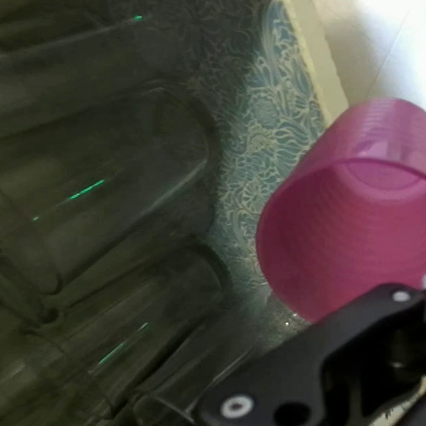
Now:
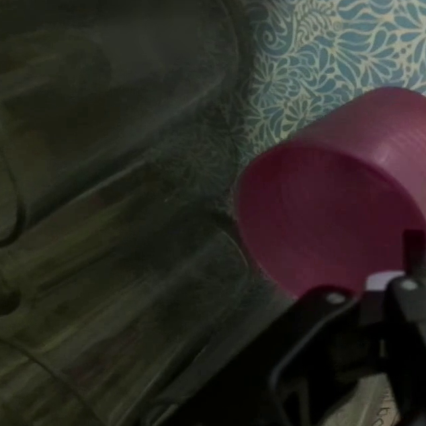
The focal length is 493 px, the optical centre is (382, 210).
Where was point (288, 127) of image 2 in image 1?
[246, 198]
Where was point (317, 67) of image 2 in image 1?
[264, 166]
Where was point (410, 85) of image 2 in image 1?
hidden
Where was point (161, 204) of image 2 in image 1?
[156, 242]
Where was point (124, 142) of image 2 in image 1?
[125, 222]
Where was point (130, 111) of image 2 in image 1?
[129, 202]
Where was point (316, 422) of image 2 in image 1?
on the gripper
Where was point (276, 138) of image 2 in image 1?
[239, 203]
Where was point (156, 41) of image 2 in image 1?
[151, 151]
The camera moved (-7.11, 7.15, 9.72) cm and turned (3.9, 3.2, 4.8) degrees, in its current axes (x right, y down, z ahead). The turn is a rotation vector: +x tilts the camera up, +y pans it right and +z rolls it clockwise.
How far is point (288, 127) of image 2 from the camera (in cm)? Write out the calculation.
Same point in image 1: (246, 198)
Lens distortion: small
Without the rotation = (246, 198) rotated by (-3.9, -3.2, -4.8) degrees = (217, 244)
Parallax in y = 244 - 127 = 117 px
Pixels from centre = 244 - 210 = 34 px
Depth = (focal length × move down - pixels from centre × move ahead) / parallax = (493 × 7.15 - 34 × 9.72) / 117 = (3524.95 - 330.48) / 117 = 3194.47 / 117 = 27.3 cm
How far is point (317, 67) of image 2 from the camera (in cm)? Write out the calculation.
Same point in image 1: (264, 166)
Lens distortion: small
Without the rotation = (264, 166) rotated by (-3.9, -3.2, -4.8) degrees = (233, 211)
Parallax in y = 211 - 67 = 144 px
Pixels from centre = 211 - 210 = 1 px
Depth = (focal length × move down - pixels from centre × move ahead) / parallax = (493 × 7.15 - 1 × 9.72) / 144 = (3524.95 - 9.72) / 144 = 3515.23 / 144 = 24.4 cm
